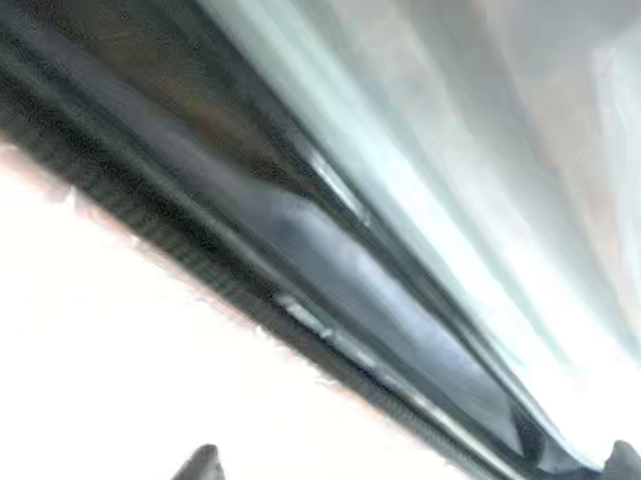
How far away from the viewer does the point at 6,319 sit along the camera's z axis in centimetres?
19.7

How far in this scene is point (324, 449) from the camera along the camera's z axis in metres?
0.28

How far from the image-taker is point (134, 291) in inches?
8.44

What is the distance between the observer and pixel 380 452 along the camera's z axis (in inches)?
12.00

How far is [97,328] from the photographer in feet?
0.69

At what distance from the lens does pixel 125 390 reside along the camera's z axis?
0.736 ft

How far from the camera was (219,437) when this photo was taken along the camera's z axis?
251 mm

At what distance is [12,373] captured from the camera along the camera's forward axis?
0.20m

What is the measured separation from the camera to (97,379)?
0.713 ft
